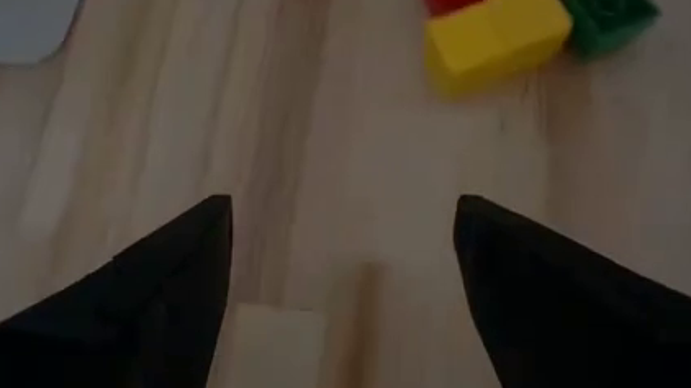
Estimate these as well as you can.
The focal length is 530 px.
1. To fix the centring error on the yellow block seen at column 490, row 41, should the camera be rotated left or right?
Right
2. If the yellow block seen at column 490, row 41 got shoved toward the green block seen at column 614, row 10, would it move to the right from the camera's view?
Yes
